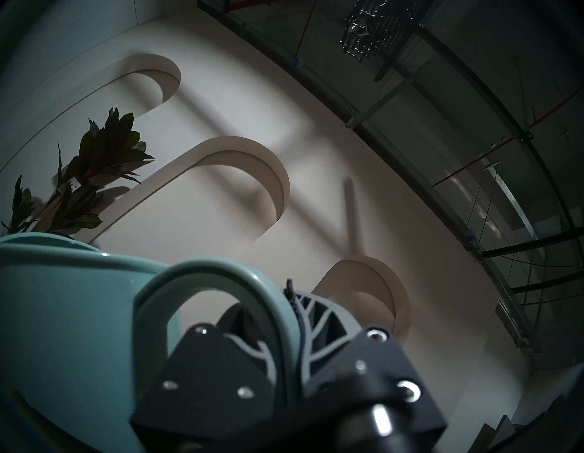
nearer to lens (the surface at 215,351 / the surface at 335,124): the surface at 215,351
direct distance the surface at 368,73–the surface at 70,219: 346 cm
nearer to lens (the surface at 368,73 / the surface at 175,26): the surface at 175,26
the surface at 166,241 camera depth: 147 cm
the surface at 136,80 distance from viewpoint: 181 cm
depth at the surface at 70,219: 110 cm
